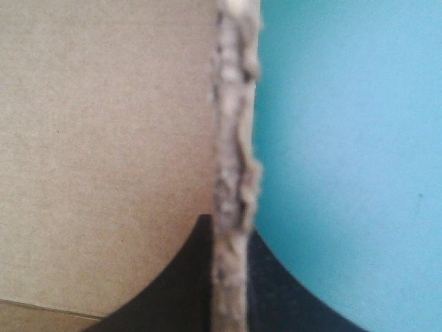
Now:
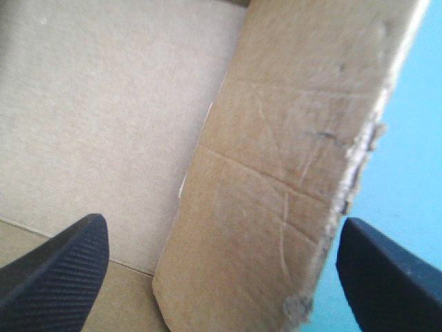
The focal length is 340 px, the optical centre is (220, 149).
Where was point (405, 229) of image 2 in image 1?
[356, 294]
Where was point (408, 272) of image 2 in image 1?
on the gripper
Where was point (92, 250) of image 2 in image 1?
on the gripper
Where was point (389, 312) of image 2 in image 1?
on the gripper
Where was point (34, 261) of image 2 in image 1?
on the gripper
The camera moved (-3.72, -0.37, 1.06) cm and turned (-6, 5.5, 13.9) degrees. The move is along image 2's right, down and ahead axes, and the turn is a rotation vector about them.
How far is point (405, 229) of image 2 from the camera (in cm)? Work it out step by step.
Match in image 1: (356, 294)
Lens distortion: small
Corrected for the turn = (356, 294) rotated by (6, -5.5, -13.9) degrees = (340, 219)
Disparity in x = 340 − 405 = -65 px
Pixels from centre = 340 − 220 = 120 px
Depth = (focal length × move right − pixels from centre × move ahead) / disparity = (340 × (-3.72) − 120 × 1.06) / (-65) = (-1264.8 − 127.2) / (-65) = -1392 / (-65) = 21.4 cm
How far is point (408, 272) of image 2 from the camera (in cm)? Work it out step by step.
Match in image 1: it moves with the camera, so can't triangulate
Depth by eye ≈ 8.4 cm
